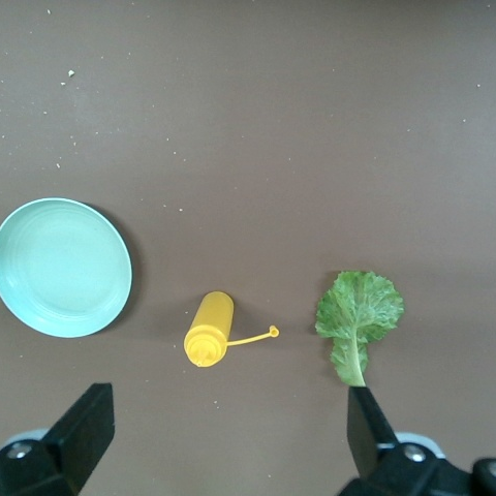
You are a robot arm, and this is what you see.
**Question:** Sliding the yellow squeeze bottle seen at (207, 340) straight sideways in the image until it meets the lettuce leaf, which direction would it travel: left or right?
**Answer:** Right.

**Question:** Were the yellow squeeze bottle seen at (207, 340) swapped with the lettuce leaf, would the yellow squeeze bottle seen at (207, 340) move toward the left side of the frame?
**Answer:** No.

